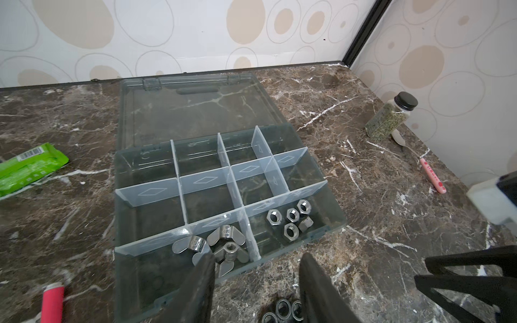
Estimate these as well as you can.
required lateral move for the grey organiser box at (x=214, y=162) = Left.
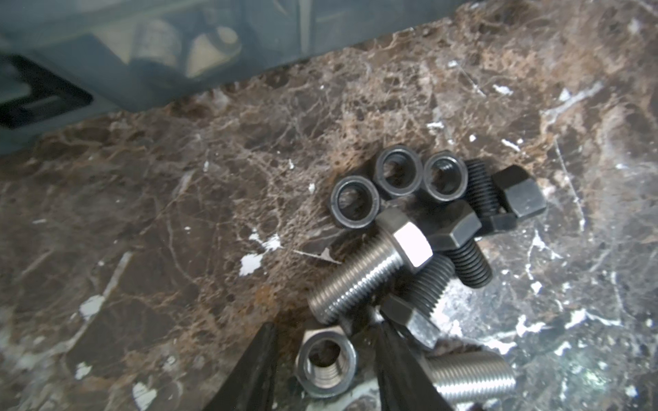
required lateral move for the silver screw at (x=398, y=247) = Right.
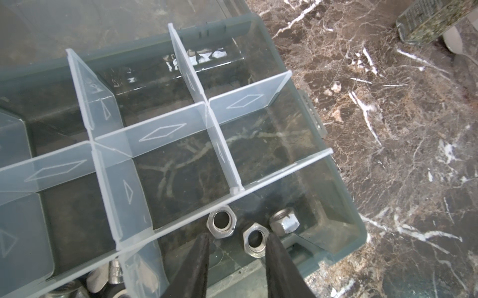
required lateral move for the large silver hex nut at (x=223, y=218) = Left.
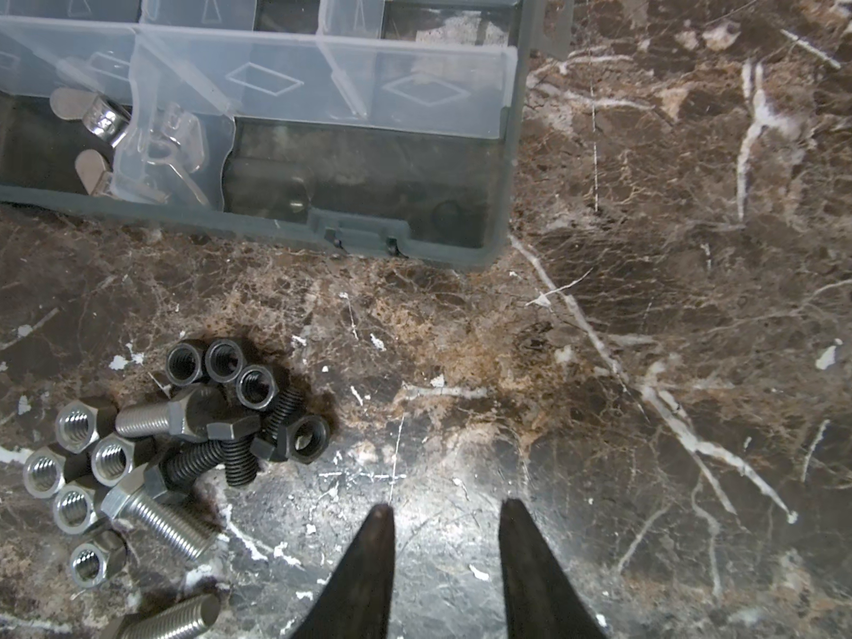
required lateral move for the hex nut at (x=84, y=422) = Left.
